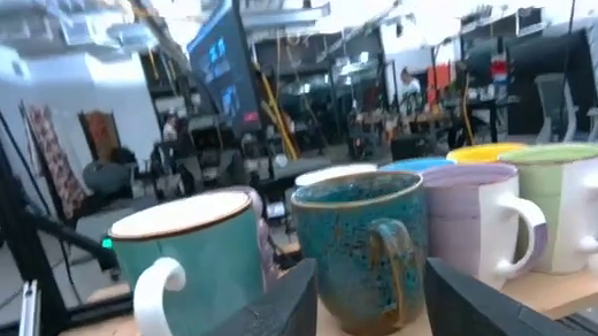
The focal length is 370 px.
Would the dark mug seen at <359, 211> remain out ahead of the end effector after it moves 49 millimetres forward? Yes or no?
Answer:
yes
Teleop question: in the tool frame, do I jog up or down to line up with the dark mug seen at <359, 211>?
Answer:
To aim directly at the dark mug seen at <359, 211>, the end effector must shift, in its own frame, down.
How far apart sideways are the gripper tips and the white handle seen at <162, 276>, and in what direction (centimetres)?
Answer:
It comes to 10.9 centimetres left.
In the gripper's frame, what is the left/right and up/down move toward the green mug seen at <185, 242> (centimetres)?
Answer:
The gripper should go 10.3 centimetres left and 4.1 centimetres down.
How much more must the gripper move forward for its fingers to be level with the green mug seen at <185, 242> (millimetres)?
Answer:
104 millimetres forward.
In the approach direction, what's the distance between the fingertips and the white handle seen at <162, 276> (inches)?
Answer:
3.2 inches.
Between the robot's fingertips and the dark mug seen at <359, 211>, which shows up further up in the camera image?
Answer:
The dark mug seen at <359, 211> is further up in the camera image.
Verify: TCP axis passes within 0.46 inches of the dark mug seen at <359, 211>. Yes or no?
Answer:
no
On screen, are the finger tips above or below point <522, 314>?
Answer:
In the picture, the finger tips are above point <522, 314>.
